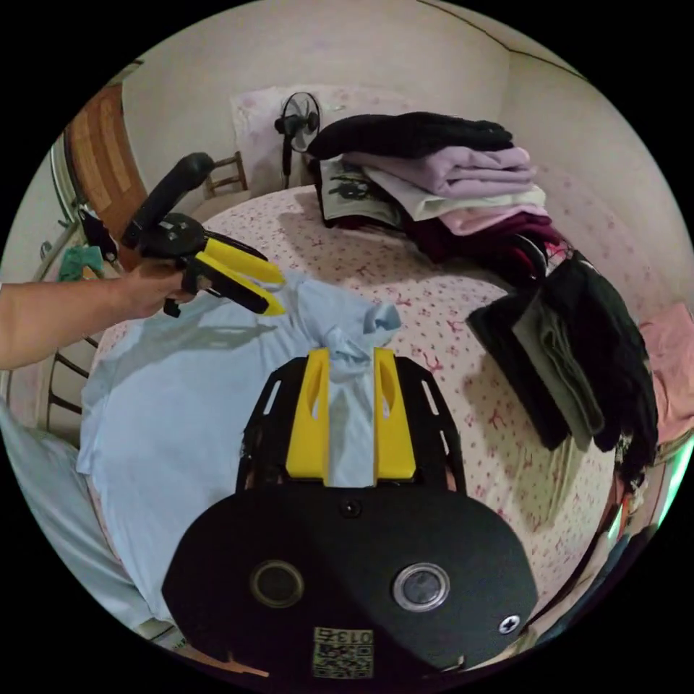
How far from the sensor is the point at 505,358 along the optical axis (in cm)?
26.2

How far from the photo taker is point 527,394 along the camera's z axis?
234 millimetres

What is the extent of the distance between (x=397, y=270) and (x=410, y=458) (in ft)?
1.169

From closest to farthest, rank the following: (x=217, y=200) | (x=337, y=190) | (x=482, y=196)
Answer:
(x=482, y=196)
(x=337, y=190)
(x=217, y=200)

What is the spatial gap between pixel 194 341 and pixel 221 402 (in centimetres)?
11.9

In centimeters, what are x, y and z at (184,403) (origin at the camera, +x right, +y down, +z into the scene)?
(-22.5, 6.8, 21.9)

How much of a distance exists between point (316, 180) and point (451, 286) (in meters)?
0.411

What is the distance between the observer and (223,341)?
0.266 meters

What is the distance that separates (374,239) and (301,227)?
0.566ft

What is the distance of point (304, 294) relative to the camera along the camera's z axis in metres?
0.313

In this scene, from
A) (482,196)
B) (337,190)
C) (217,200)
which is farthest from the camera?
(217,200)

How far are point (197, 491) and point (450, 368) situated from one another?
1.227 ft

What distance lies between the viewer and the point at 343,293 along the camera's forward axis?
1.044 feet

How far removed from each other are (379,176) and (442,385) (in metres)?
0.387

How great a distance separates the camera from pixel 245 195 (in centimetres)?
112.9

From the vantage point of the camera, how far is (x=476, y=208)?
0.253 metres

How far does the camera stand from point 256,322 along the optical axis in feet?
0.934

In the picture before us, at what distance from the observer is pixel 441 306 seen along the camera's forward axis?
1.047ft

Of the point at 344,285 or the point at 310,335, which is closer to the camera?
the point at 310,335

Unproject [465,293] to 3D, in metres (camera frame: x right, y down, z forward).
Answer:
(0.223, -0.114, 0.340)

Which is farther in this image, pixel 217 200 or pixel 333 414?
pixel 217 200

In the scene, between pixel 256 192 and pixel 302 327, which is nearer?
pixel 302 327

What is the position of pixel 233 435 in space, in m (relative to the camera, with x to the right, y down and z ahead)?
(-0.138, 0.098, 0.208)
